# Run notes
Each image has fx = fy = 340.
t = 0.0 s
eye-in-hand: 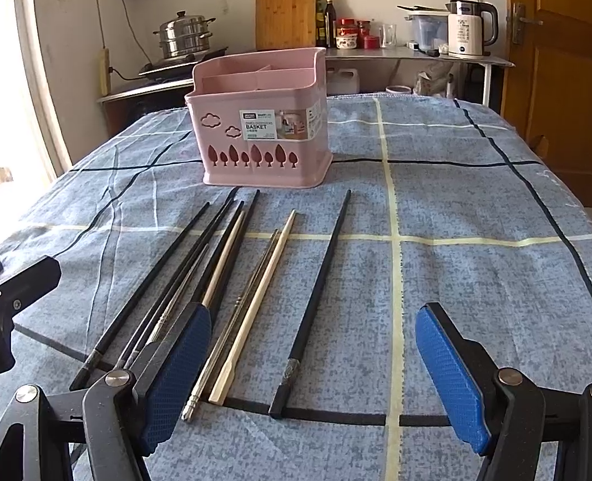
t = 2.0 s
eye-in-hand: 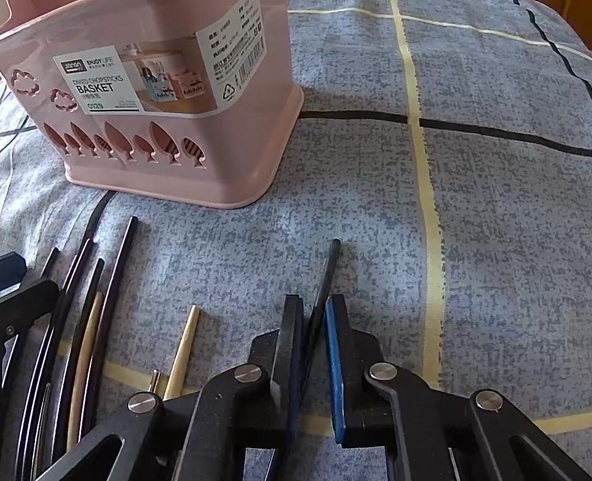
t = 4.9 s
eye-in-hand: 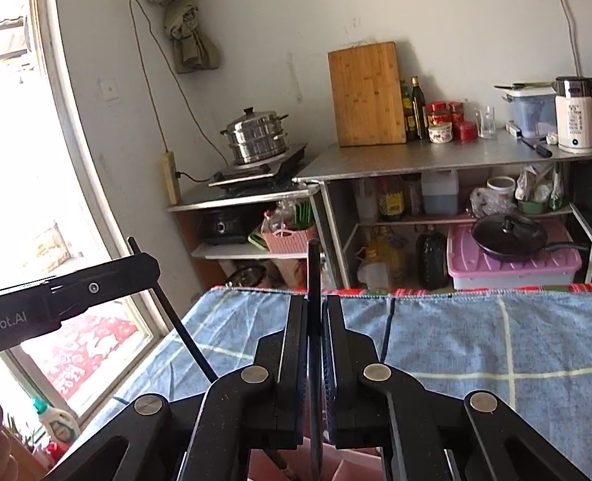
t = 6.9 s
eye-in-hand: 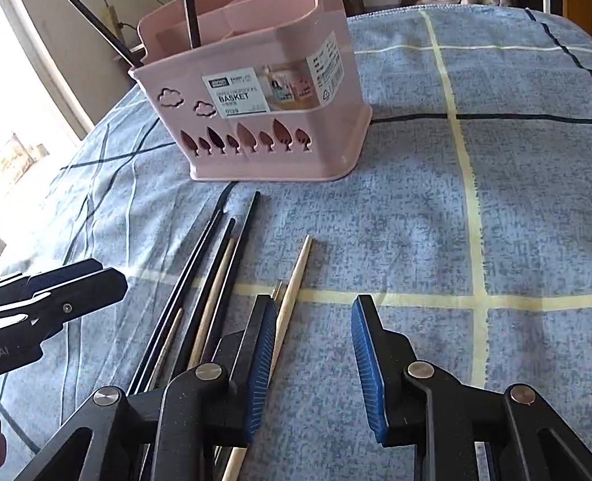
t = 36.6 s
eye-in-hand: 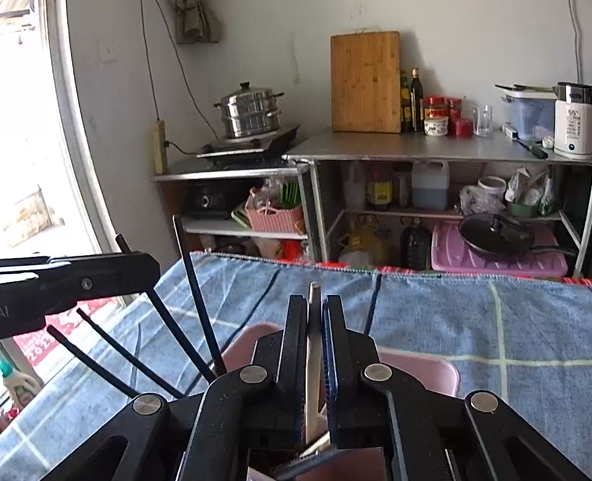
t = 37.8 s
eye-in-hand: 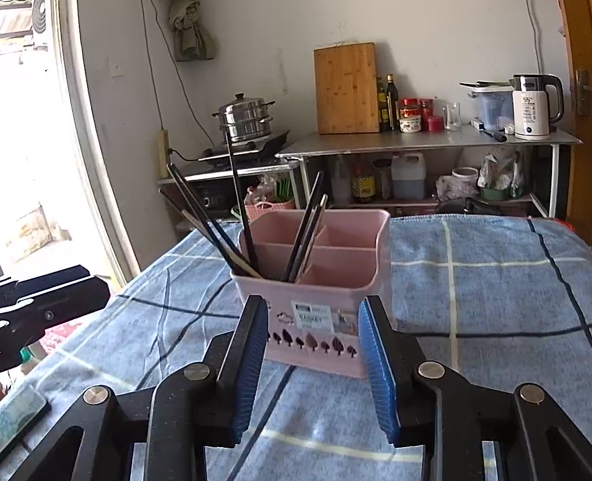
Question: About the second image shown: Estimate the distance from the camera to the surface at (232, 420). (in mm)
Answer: 65 millimeters

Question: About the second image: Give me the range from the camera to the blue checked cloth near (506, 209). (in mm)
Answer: 139 millimeters

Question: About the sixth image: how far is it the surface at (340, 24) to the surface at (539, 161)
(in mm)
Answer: 1156 millimeters

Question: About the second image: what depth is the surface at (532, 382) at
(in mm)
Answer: 101 millimeters

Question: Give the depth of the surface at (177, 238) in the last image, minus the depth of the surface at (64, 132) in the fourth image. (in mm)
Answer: 500 millimeters

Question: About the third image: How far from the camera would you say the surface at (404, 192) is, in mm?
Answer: 1423 millimeters

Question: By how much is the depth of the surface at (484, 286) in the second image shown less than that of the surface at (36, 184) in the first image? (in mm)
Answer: 1243 millimeters

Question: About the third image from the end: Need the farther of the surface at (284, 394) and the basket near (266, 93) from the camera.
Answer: the basket near (266, 93)

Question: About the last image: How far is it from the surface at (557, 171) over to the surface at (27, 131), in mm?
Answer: 3946 millimeters

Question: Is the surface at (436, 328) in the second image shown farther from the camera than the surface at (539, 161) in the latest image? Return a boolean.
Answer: false

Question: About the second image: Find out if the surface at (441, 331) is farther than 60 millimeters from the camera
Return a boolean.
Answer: true

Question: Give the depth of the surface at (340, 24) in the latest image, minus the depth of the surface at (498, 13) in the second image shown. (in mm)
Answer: 1169 millimeters

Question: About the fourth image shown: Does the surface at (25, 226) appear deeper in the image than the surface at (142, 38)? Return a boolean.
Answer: true

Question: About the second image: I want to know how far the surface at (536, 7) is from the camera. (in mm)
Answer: 260 millimeters

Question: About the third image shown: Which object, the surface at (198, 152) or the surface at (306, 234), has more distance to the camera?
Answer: the surface at (198, 152)

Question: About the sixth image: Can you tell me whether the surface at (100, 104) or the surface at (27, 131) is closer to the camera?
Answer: the surface at (100, 104)

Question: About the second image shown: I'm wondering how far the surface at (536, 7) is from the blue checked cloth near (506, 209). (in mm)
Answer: 347 millimeters

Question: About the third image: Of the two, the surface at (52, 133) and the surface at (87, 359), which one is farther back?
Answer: the surface at (87, 359)

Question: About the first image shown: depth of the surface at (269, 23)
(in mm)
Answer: 1442 millimeters

